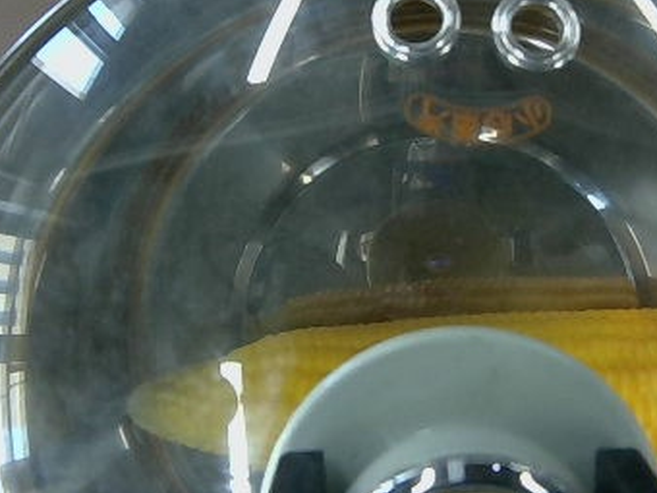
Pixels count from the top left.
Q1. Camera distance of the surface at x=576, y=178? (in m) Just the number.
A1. 0.251

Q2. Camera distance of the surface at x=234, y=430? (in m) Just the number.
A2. 0.247

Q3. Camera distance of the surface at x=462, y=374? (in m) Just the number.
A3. 0.148

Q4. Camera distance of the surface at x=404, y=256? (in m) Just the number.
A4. 0.265

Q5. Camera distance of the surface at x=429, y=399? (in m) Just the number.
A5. 0.148

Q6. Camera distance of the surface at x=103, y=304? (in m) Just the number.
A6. 0.231

